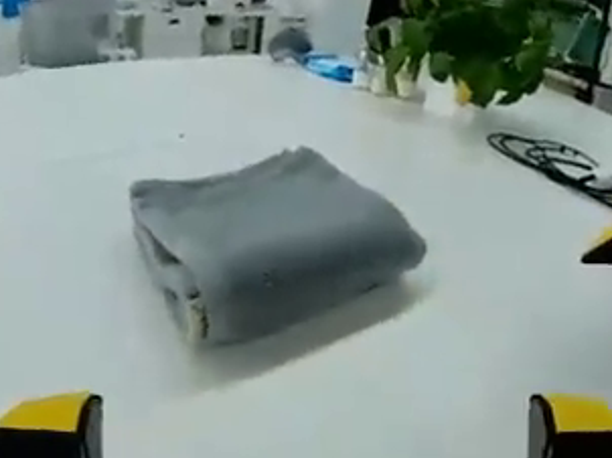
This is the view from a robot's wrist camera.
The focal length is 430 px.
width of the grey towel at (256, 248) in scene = 18 cm
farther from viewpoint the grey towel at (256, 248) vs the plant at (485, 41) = the plant
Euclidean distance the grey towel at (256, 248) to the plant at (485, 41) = 63 cm
